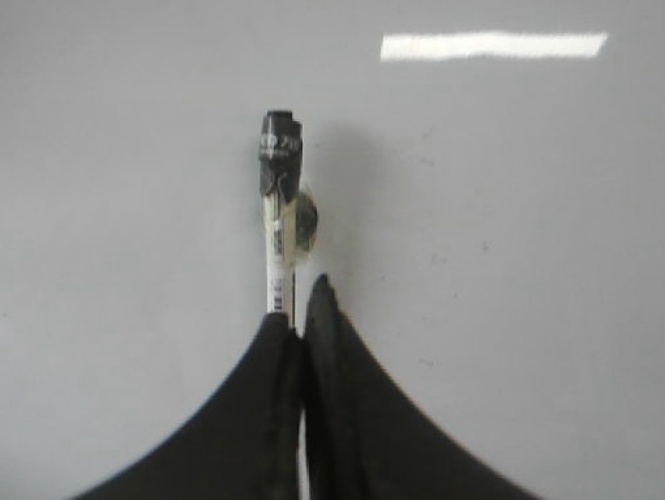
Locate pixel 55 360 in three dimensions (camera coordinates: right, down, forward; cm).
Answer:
(-16.0, 6.4, 37.0)

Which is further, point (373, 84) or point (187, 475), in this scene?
point (373, 84)

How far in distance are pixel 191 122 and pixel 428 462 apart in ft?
0.938

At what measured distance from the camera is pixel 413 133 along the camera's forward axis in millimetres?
333

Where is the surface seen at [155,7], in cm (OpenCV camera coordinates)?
(-9.0, -12.3, 31.7)

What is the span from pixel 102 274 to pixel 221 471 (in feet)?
1.014

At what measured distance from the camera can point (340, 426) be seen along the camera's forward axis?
85 millimetres

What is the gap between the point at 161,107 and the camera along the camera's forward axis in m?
0.330

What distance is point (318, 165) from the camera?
337 millimetres

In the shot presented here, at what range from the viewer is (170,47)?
322mm

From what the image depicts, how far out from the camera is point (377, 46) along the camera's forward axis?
1.054ft

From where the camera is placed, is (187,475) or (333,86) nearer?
(187,475)

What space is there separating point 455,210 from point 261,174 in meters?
0.106

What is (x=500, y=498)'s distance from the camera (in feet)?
0.217

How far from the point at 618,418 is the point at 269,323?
12.37 inches

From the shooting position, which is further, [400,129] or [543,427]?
[543,427]

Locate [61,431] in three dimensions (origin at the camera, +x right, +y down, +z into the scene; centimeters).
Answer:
(-16.0, 10.7, 38.3)

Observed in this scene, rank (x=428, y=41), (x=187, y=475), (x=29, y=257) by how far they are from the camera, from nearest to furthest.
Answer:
(x=187, y=475) → (x=428, y=41) → (x=29, y=257)

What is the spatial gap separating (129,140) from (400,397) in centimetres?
28.1

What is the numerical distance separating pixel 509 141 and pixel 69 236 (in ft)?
0.794

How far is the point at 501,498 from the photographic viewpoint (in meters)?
0.066

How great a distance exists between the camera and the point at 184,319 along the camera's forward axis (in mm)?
361

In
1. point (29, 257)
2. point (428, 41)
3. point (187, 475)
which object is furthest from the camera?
point (29, 257)
